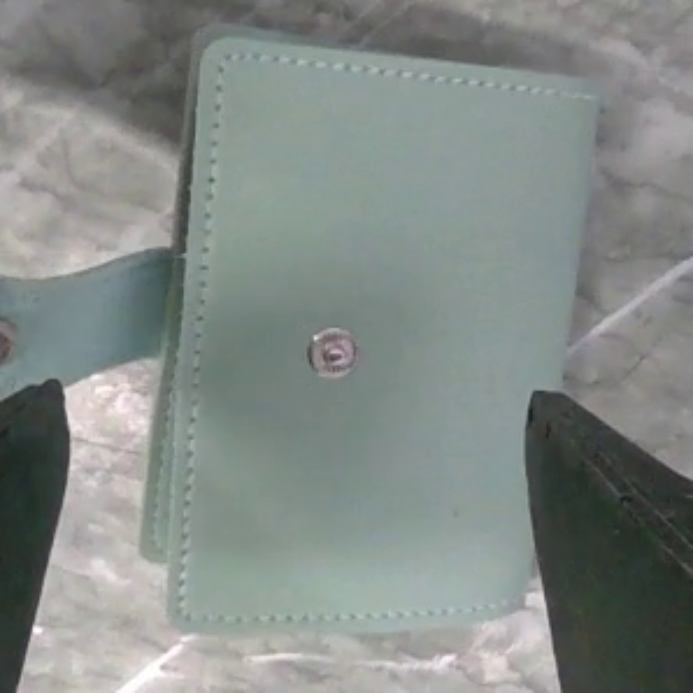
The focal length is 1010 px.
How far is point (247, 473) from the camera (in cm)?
17.6
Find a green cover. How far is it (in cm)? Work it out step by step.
Pixel: (389, 173)
Opposite edges: (335, 628), (398, 59)
Span in the image = √((398 - 335)² + (628 - 59)²) = 572 px
Real span ≈ 10.3 cm
Distance from the camera = focal length · real span / span in the image = 1010 · 10.3 / 572 = 18.2 cm
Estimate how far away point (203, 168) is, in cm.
16.7
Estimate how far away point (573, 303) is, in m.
0.203
